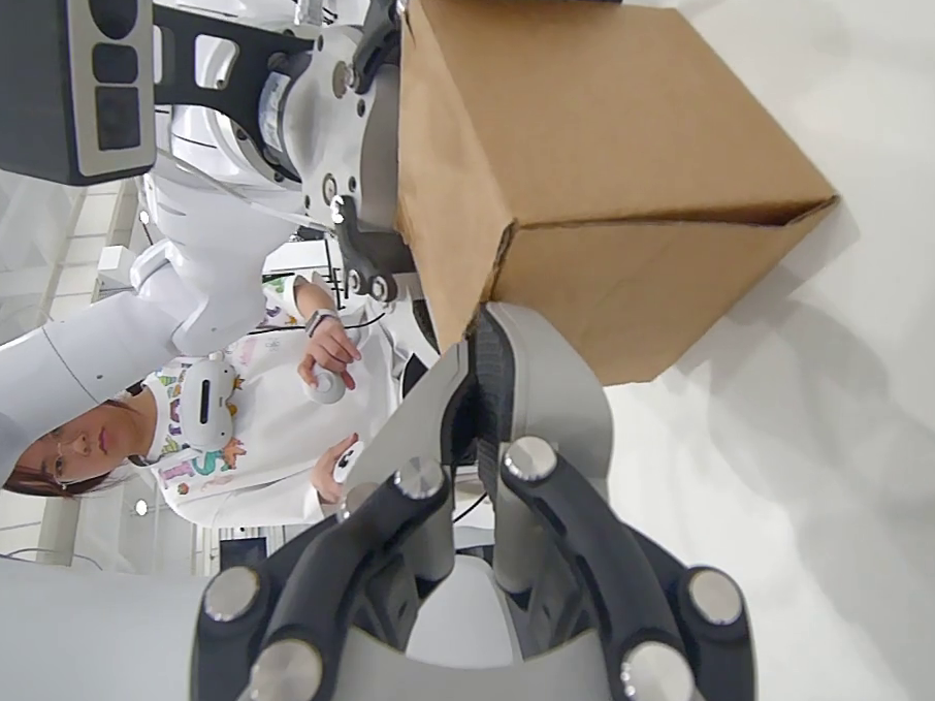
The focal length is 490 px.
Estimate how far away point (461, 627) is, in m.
0.450
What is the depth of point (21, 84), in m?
0.113
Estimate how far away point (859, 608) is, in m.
0.114
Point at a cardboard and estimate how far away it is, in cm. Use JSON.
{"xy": [587, 170], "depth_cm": 9.7}
